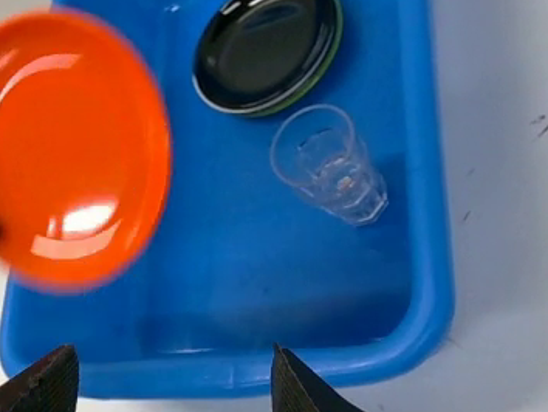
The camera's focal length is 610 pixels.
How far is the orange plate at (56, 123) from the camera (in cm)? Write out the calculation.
Actual size ≈ 15.0 cm
Opposite edges: (56, 11), (56, 288)
Size in pixels = 288 − 11 = 277 px
Distance = focal length × actual size / size in pixels = 610 × 15.0 / 277 = 33.0 cm
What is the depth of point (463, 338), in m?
0.441
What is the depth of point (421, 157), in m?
0.347
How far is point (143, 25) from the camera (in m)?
0.686
